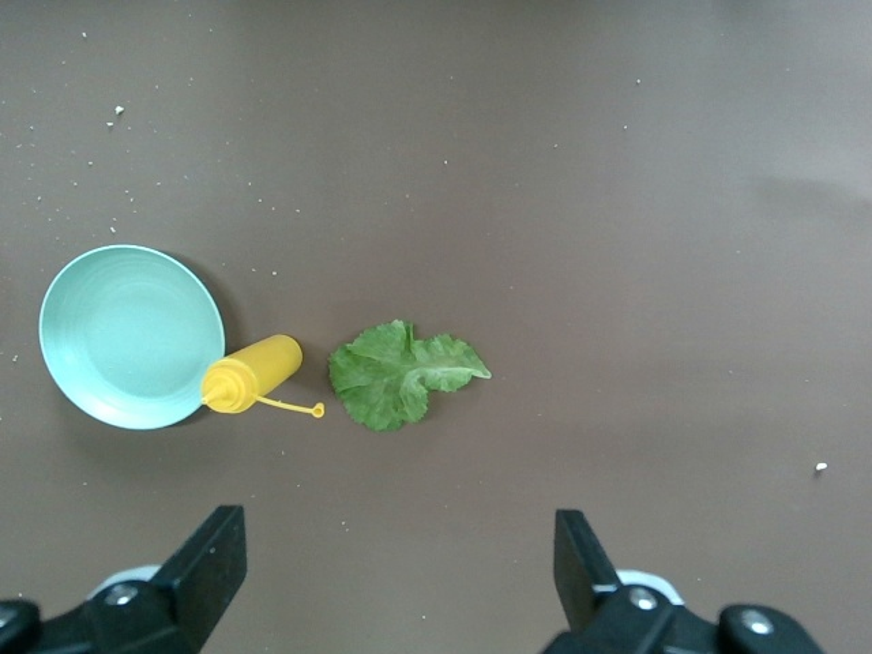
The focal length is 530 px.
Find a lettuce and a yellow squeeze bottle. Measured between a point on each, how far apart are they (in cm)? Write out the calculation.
Lettuce: pixel (386, 374), depth ≈ 56.6 cm
Yellow squeeze bottle: pixel (237, 382), depth ≈ 42.8 cm
Offset in the image plane ≈ 10.7 cm
Depth offset = 56.6 − 42.8 = 13.8 cm
Total distance = √(offset in the image plane² + depth offset²) = √(10.7² + 13.8²) = 17.5 cm
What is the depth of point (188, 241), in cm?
55.9
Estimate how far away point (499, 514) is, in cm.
60.3
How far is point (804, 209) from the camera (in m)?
0.543
